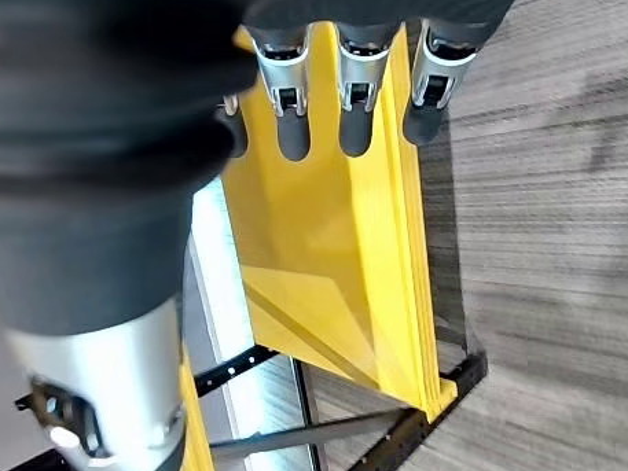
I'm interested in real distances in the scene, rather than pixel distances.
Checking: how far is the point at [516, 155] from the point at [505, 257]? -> 6.1 inches.
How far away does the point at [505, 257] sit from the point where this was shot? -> 25.8 inches.
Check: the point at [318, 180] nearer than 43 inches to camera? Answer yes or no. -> Yes.
